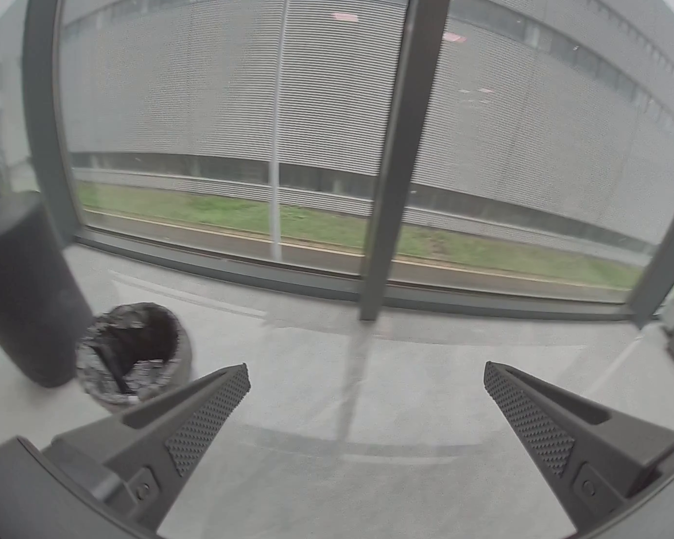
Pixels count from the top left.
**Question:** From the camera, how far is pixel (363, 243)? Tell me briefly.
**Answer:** I'd estimate 84.0 cm.

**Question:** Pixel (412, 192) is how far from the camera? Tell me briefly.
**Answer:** Estimated at 71.4 cm.

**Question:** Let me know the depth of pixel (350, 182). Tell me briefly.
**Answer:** 72.0 cm, roughly.

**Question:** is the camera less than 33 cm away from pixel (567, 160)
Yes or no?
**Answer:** no

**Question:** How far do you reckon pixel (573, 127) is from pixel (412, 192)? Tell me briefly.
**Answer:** The distance is about 57.0 cm.

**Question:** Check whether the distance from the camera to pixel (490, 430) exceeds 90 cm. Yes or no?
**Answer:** no

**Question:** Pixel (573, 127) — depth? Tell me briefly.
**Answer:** Estimated at 49.7 cm.

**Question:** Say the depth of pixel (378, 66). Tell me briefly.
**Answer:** Roughly 51.8 cm from the viewpoint.

